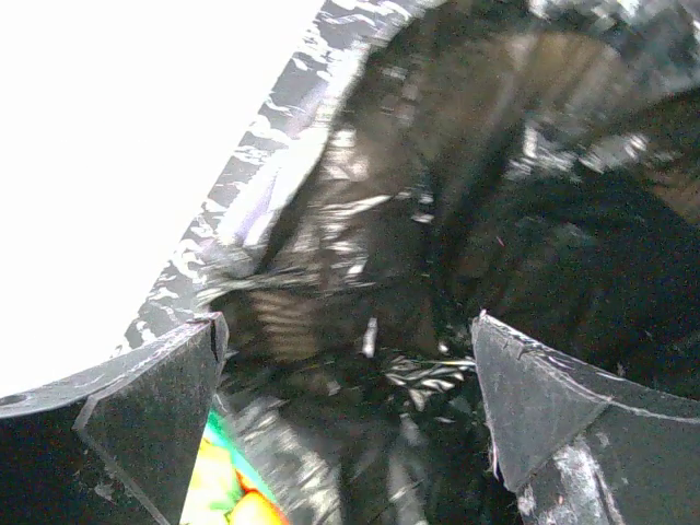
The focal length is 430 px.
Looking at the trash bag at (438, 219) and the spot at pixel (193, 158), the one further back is the spot at pixel (193, 158).
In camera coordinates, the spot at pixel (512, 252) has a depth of 11.9 inches.
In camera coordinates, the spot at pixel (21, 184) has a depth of 16.4 inches.
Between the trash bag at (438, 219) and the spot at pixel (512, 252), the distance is 2.3 inches.
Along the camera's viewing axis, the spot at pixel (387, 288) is 12.3 inches out.
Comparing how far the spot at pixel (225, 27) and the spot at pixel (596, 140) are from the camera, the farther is the spot at pixel (225, 27).
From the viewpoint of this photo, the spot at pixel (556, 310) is 12.7 inches away.
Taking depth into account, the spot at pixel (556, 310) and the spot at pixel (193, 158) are 18.9 inches apart.
